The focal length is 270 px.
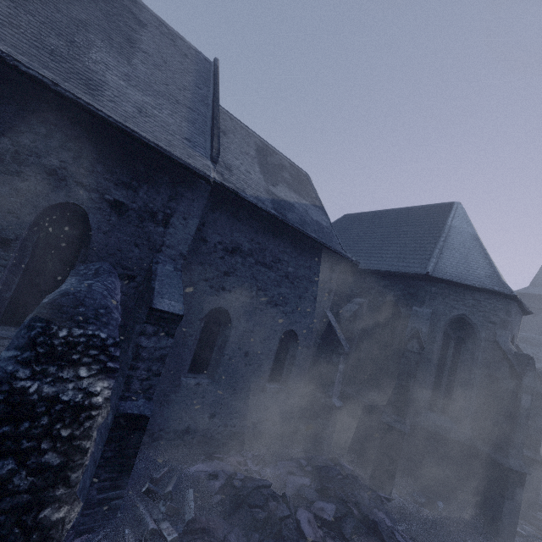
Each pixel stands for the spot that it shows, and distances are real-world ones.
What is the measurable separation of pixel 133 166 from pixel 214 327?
4.59m

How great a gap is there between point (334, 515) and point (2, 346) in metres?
7.62

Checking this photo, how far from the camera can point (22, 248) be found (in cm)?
516

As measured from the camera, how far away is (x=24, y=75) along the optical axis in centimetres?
467

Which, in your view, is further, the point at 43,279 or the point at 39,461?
the point at 43,279

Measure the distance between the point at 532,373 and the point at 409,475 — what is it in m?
5.01

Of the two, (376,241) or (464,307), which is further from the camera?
(376,241)

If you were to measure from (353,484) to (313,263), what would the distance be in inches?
262

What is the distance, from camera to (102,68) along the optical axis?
608 centimetres

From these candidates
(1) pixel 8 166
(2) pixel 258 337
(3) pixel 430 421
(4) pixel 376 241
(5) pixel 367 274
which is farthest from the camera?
(4) pixel 376 241

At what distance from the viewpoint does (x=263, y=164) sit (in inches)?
411

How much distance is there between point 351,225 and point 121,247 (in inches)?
542

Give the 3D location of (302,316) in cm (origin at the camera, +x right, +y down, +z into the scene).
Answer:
(113, 161, 964)

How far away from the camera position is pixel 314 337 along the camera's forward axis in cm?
1007

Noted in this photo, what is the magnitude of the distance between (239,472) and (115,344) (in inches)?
221

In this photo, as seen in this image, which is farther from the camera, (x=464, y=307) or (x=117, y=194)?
(x=464, y=307)

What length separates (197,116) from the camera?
7875 millimetres

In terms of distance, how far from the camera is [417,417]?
934 cm

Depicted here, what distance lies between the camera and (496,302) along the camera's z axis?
9562 mm

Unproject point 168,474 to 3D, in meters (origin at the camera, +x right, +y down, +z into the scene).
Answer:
(-2.30, 4.59, 6.11)

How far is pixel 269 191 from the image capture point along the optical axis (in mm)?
9188

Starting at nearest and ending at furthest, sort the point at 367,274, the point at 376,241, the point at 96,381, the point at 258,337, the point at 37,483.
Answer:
1. the point at 37,483
2. the point at 96,381
3. the point at 258,337
4. the point at 367,274
5. the point at 376,241

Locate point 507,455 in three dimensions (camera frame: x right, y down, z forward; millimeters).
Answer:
(6967, 5422, 7977)
